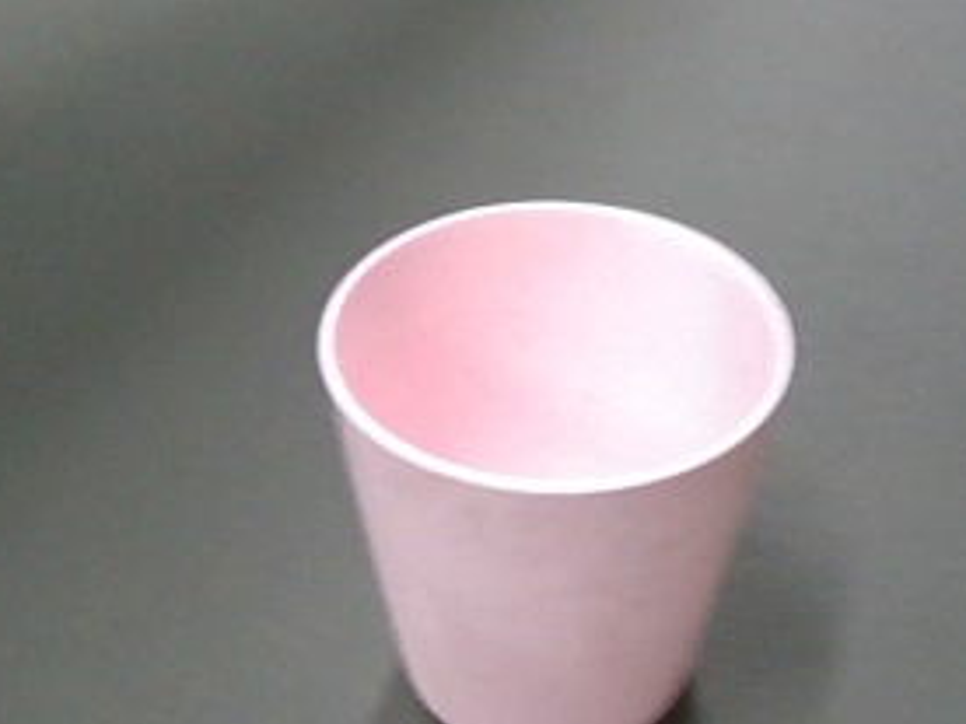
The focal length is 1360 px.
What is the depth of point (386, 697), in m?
0.26
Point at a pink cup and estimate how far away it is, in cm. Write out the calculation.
Pixel: (558, 375)
Opposite edges: (439, 718), (600, 207)
Apparent size = √((600 - 439)² + (718 - 207)²) = 536 px
Actual size ≈ 9.8 cm
Depth = focal length · actual size / apparent size = 1360 · 9.8 / 536 = 24.9 cm
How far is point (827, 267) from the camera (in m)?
0.38
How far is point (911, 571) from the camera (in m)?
0.29
